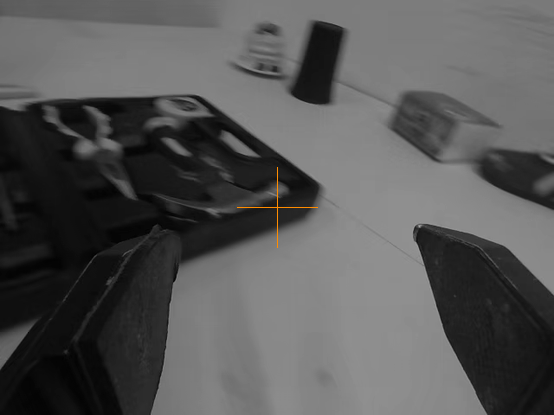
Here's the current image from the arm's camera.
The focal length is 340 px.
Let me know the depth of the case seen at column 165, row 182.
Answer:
I'd estimate 25.8 centimeters.
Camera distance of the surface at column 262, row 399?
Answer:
Looks like 15.8 centimeters.
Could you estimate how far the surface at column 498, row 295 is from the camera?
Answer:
About 6.5 centimeters.
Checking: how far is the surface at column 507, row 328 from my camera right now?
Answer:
The surface at column 507, row 328 sits about 6.3 centimeters away.
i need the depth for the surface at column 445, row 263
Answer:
Looks like 8.5 centimeters.
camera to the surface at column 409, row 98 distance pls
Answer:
51.9 centimeters.
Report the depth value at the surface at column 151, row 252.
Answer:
That's 7.7 centimeters.
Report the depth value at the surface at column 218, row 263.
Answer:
I'd say 22.0 centimeters.
